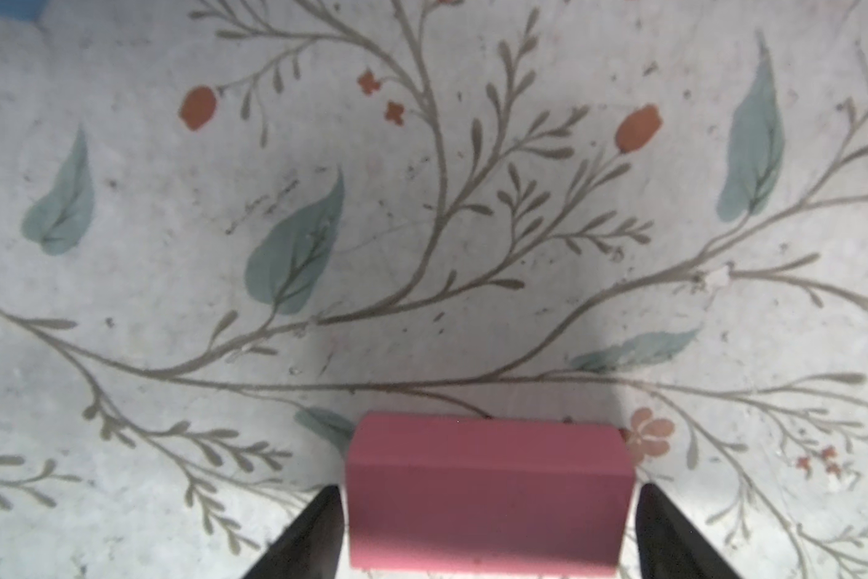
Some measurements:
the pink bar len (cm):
6.0
